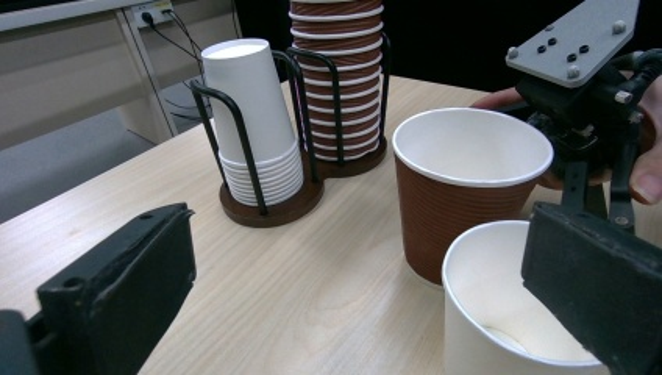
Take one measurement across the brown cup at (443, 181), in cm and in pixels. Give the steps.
Real size ≈ 9.9 cm
Opposite edges: (401, 219), (516, 118)
Size in the image = √((516 − 401)² + (219 − 118)²) = 153 px
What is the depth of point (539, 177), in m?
0.18
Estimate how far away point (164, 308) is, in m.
0.07
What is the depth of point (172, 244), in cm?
7.6
